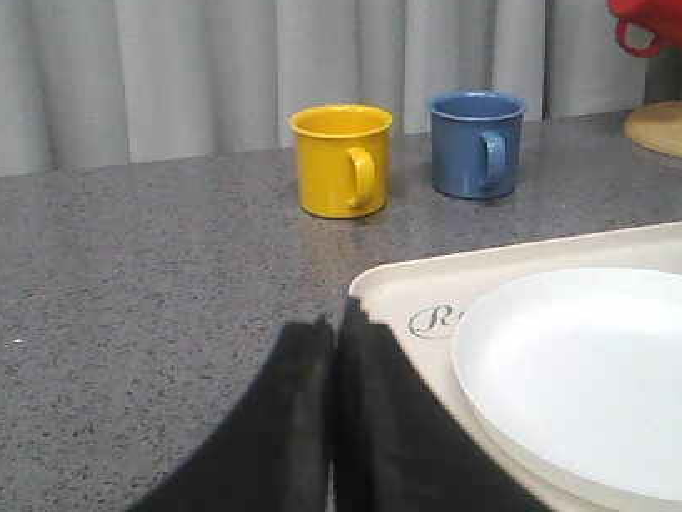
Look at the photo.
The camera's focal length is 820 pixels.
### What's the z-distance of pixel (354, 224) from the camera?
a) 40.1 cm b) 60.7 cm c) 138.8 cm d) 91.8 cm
b

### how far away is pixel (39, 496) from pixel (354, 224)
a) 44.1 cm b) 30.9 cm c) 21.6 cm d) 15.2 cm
b

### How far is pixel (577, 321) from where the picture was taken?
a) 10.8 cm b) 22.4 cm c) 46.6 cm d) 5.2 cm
c

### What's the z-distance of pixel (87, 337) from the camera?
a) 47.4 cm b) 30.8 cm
a

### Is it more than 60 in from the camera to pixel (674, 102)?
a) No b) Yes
a

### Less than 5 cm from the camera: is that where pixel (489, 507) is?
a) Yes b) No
b

